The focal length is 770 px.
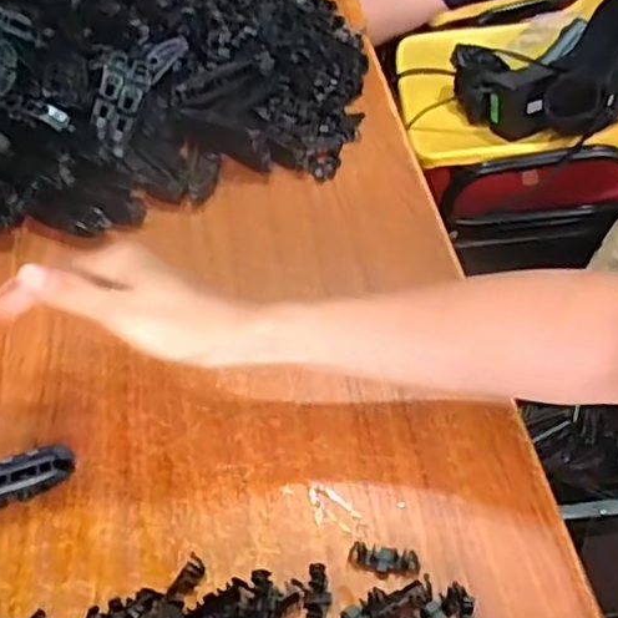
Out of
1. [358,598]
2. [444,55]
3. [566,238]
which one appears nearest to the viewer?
[358,598]

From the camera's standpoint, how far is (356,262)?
1.781 feet

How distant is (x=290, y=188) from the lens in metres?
0.611

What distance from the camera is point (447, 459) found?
0.419 m

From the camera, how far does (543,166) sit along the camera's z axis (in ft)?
3.080

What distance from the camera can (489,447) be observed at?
0.419 m

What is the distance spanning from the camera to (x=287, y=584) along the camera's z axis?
1.227ft

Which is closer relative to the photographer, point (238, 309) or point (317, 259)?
point (238, 309)

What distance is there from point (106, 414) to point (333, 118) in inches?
12.42

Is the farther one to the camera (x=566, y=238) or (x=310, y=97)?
(x=566, y=238)

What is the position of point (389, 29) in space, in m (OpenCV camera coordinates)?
(0.131, -0.440, 1.240)

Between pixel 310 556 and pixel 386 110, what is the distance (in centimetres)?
40.9

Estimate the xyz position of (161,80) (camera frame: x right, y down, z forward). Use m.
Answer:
(-0.124, -0.196, 0.699)

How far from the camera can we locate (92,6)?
2.495 ft

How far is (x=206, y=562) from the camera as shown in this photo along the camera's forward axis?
0.393m

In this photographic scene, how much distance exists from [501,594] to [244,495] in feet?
0.478

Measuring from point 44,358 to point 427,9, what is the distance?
0.933 m

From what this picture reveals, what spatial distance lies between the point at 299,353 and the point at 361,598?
0.127 metres

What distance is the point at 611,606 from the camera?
0.901 m

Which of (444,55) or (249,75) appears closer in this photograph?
(249,75)

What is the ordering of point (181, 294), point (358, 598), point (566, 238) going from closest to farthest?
point (358, 598) → point (181, 294) → point (566, 238)

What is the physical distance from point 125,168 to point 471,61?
0.571 meters

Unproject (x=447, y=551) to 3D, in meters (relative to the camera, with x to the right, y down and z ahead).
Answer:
(0.070, 0.123, 0.378)
